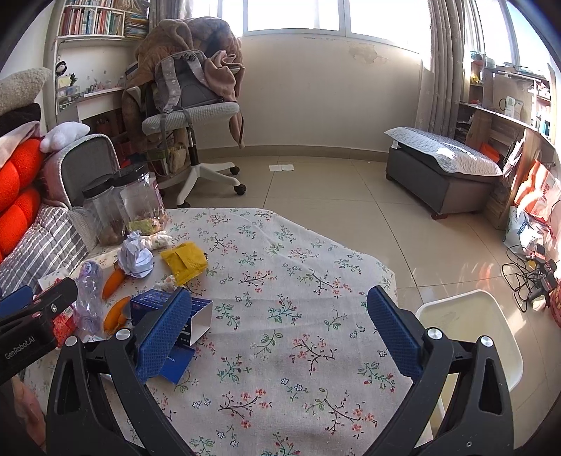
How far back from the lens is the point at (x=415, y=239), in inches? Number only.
31.9

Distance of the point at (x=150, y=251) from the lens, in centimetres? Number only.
36.8

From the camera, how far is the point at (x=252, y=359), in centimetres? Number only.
22.6

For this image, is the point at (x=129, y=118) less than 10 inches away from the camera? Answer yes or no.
no

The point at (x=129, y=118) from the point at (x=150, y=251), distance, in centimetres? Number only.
100.0

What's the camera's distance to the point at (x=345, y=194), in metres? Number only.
1.146

